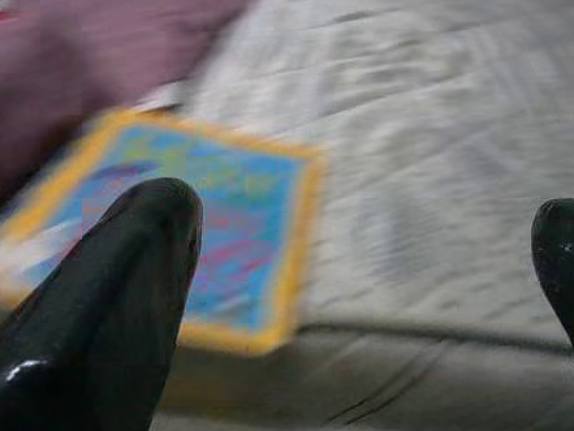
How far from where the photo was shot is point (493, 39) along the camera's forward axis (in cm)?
66.0

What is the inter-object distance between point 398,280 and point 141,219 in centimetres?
25.6

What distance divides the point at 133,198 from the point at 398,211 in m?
0.30

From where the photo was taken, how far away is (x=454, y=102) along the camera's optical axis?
510mm

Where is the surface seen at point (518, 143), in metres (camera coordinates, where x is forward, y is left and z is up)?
(0.453, -0.206, 0.063)

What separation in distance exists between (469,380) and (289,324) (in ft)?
0.34

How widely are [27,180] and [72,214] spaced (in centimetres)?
5.1

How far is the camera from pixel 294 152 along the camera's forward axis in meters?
0.40

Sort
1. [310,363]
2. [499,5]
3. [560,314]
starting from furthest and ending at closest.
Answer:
[499,5], [310,363], [560,314]

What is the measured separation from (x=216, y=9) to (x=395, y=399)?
483 mm

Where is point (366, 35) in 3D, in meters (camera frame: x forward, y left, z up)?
(0.632, -0.097, 0.220)

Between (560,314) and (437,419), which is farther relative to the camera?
(437,419)

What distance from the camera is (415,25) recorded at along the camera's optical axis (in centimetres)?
68.3

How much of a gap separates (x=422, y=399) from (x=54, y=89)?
0.30 metres

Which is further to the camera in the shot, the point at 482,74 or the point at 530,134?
the point at 482,74

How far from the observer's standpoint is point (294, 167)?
0.39m

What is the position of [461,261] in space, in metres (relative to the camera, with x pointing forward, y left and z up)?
(0.333, -0.111, -0.029)

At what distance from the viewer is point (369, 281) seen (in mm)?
318

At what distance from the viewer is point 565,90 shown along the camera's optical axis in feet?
1.81

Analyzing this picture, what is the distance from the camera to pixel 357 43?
0.61m

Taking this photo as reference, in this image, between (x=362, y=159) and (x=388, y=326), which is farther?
(x=362, y=159)

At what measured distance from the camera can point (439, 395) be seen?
0.966ft

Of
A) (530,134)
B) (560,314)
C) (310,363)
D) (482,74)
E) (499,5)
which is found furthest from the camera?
(499,5)
